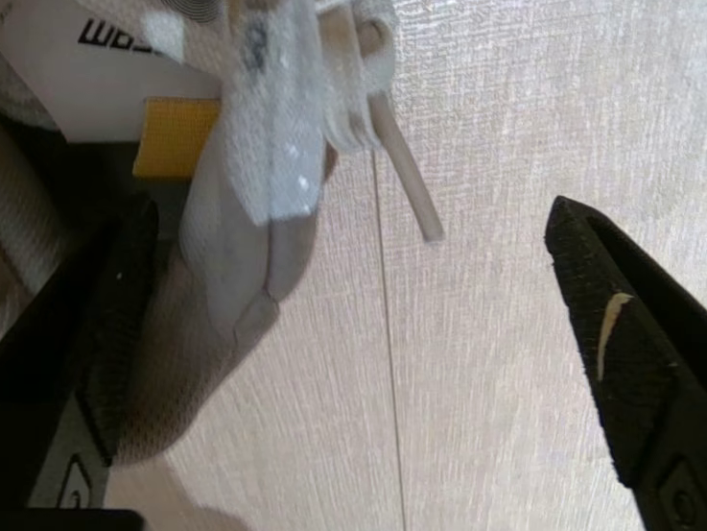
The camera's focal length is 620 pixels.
1. What's the depth to the spot at pixel x=364, y=298? A rough figure will do.
0.24 meters
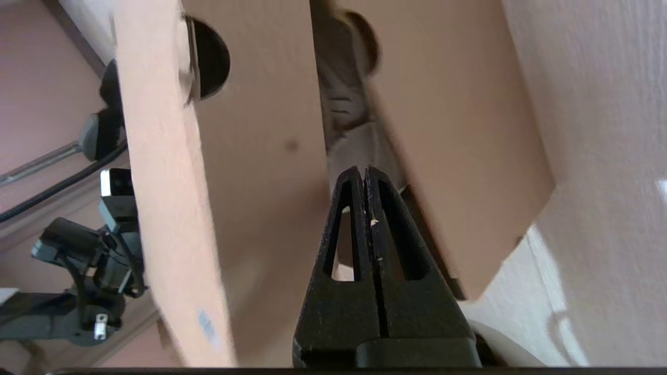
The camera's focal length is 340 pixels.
2. What's the depth to the spot at pixel x=621, y=73? A rough figure will do.
0.17 meters
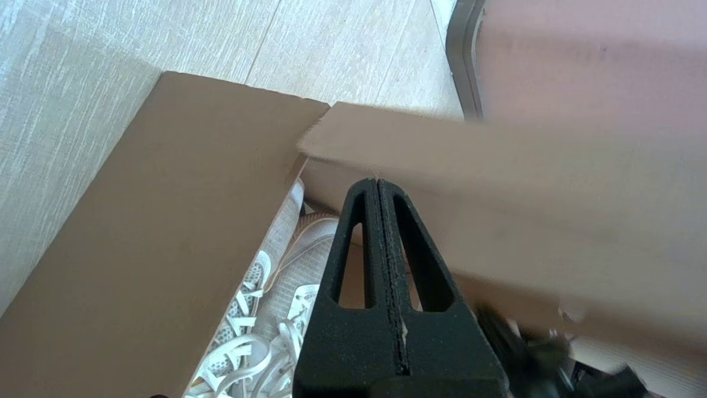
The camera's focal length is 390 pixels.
3. What's the depth to the spot at pixel x=460, y=12? A rough figure will do.
0.67 meters
